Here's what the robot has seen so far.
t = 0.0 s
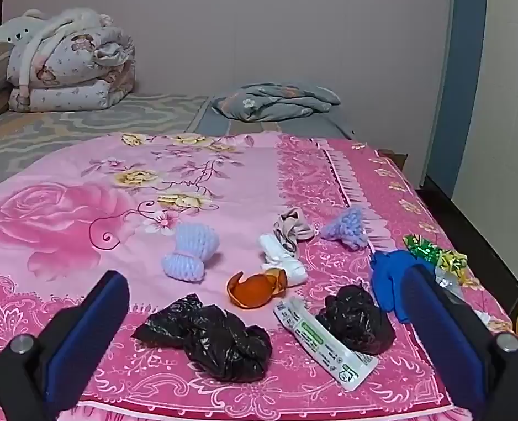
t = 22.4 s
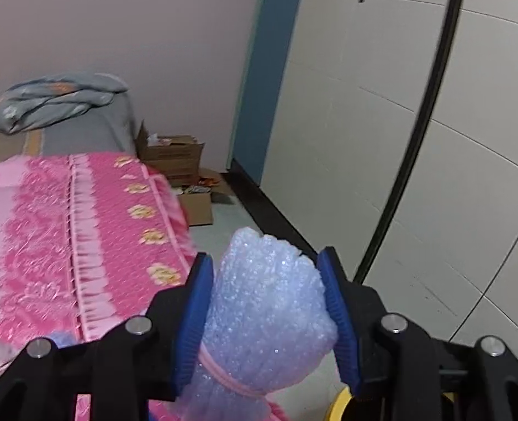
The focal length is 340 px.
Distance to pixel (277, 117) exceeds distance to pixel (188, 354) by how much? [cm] 140.0 cm
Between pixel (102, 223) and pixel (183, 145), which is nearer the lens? Pixel (102, 223)
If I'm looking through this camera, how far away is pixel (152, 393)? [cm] 6.6 cm
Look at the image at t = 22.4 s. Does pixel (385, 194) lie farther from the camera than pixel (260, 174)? No
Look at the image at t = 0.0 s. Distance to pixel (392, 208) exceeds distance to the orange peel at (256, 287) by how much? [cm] 25.0 cm
